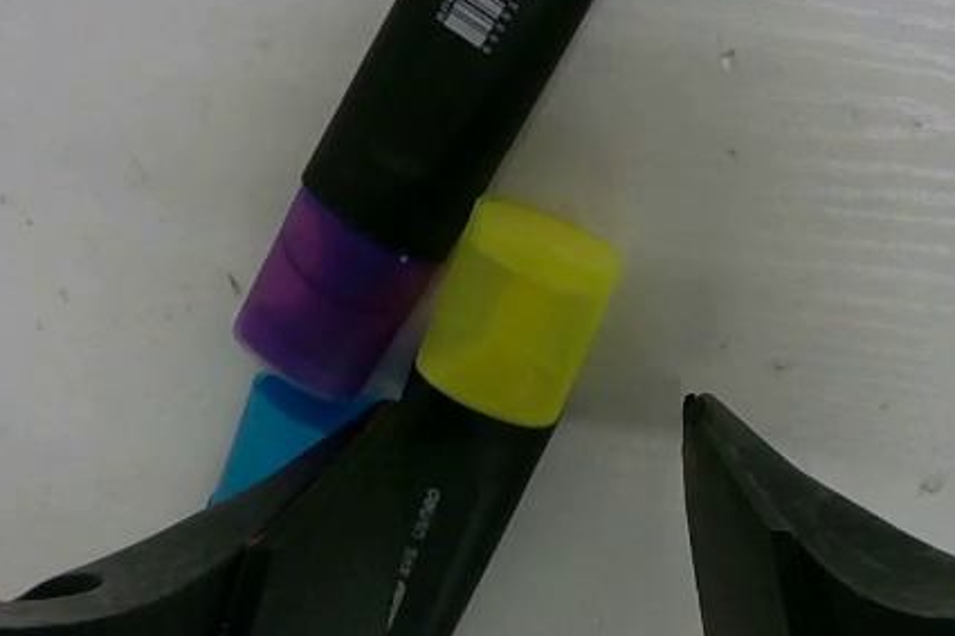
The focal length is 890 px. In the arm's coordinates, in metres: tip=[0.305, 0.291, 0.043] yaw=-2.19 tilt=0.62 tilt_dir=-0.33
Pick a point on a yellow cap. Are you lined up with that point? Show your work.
Yellow cap: pixel (531, 282)
Going straight down, the gripper lands at: (549, 410)
Error right in the picture ≈ -0.002 m
Error up in the picture ≈ 0.023 m
Picture right, in the arm's axes = (cos(yaw), sin(yaw)) = (cos(-2.19), sin(-2.19)) = (-0.580, -0.814)
Picture up, in the arm's axes = (-sin(yaw), cos(yaw)) = (0.814, -0.580)
Move = error right × picture right + error up × picture up = -0.002 × (-0.580, -0.814) + 0.023 × (0.814, -0.580) = (0.020, -0.012) m
Goal = tip + move = (0.305, 0.291) + (0.020, -0.012) = (0.325, 0.279) m
Length of the move = √(0.020² + (-0.012)²) = 0.023 m
Lined up (within 0.02 m)? 0.023 ≥ 0.02, so no
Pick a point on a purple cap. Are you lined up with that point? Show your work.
Purple cap: pixel (331, 300)
Going straight down, the gripper lands at: (549, 410)
Error right in the picture ≈ -0.036 m
Error up in the picture ≈ 0.019 m
Picture right, in the arm's axes = (cos(yaw), sin(yaw)) = (cos(-2.19), sin(-2.19)) = (-0.580, -0.814)
Picture up, in the arm's axes = (-sin(yaw), cos(yaw)) = (0.814, -0.580)
Move = error right × picture right + error up × picture up = -0.036 × (-0.580, -0.814) + 0.019 × (0.814, -0.580) = (0.036, 0.018) m
Goal = tip + move = (0.305, 0.291) + (0.036, 0.018) = (0.341, 0.309) m
Length of the move = √(0.036² + 0.018²) = 0.040 m
Lined up (within 0.02 m)? 0.040 ≥ 0.02, so no
